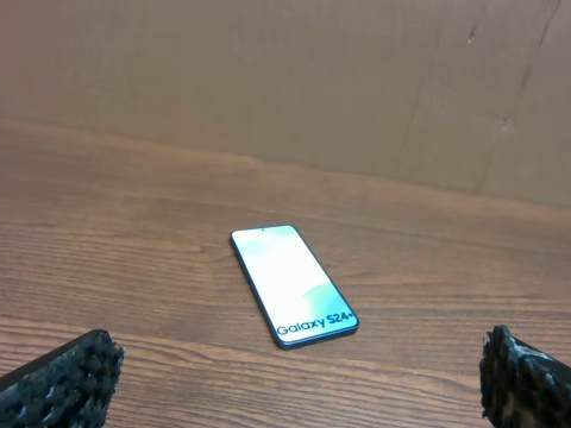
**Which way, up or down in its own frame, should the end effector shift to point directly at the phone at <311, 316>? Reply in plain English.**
Move the gripper down.

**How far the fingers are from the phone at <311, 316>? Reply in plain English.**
Roughly 0.238 m.

